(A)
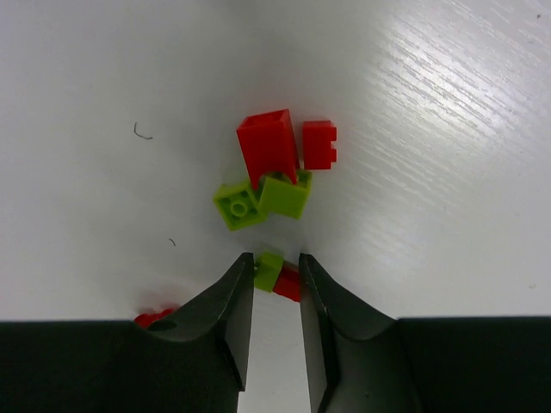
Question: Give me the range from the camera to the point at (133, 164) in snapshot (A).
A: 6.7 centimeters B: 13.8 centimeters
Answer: B

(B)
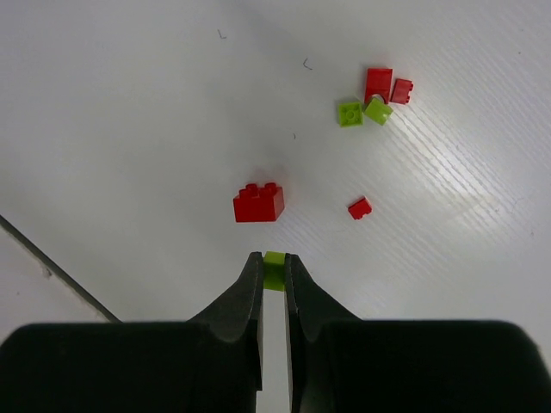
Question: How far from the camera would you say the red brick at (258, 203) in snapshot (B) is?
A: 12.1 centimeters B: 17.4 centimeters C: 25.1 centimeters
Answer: C

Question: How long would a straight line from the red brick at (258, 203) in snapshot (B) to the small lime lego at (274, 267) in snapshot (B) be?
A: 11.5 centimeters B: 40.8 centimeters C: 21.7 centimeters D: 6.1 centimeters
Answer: A

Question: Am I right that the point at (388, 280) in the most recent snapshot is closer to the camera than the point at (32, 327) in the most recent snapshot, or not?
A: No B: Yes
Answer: A

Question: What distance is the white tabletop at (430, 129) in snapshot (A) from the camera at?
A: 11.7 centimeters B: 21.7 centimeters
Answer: A

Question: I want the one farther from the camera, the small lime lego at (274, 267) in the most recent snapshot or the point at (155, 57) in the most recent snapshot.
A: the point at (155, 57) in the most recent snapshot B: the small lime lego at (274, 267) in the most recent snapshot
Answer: A

